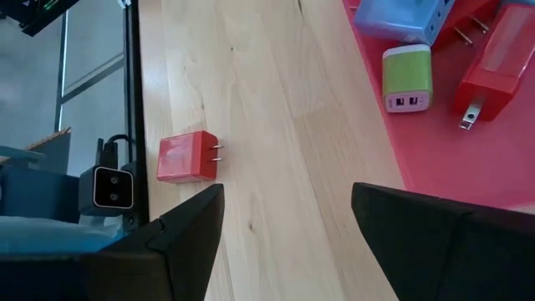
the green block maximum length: 4.7 cm
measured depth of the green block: 19.0 cm
